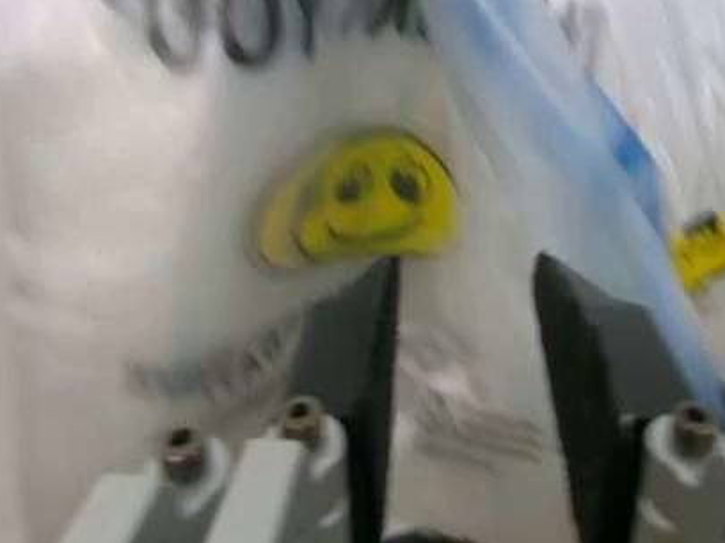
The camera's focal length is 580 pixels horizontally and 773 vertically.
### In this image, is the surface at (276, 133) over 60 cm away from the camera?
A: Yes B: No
B

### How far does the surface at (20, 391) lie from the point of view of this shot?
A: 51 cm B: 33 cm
B

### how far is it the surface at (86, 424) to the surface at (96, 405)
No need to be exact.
1 cm

